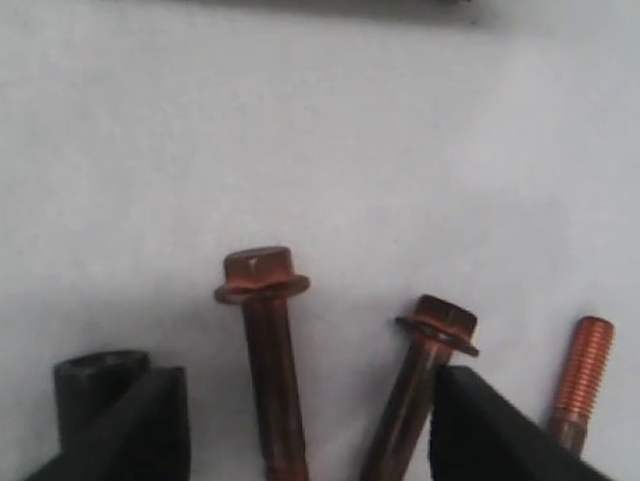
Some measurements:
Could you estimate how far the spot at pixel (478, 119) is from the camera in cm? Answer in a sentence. In camera coordinates, the spot at pixel (478, 119) has a depth of 16.2 cm.
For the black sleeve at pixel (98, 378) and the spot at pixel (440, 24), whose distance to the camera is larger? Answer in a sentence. Seen from the camera, of the black sleeve at pixel (98, 378) and the spot at pixel (440, 24) the further one is the spot at pixel (440, 24).
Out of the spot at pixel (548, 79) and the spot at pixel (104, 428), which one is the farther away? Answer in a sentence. Of the pair the spot at pixel (548, 79) and the spot at pixel (104, 428), the one farther out is the spot at pixel (548, 79).
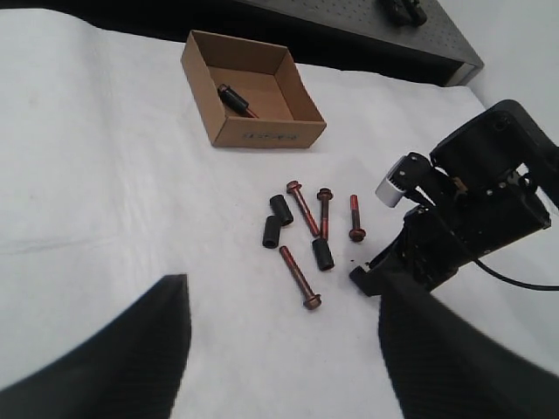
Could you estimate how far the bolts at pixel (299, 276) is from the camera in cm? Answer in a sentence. In camera coordinates, the bolts at pixel (299, 276) has a depth of 45.9 cm.
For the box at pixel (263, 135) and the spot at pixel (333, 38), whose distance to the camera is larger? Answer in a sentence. Seen from the camera, of the box at pixel (263, 135) and the spot at pixel (333, 38) the further one is the spot at pixel (333, 38).
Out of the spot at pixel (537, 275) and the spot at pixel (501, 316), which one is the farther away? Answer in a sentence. Of the pair the spot at pixel (537, 275) and the spot at pixel (501, 316), the one farther out is the spot at pixel (537, 275).
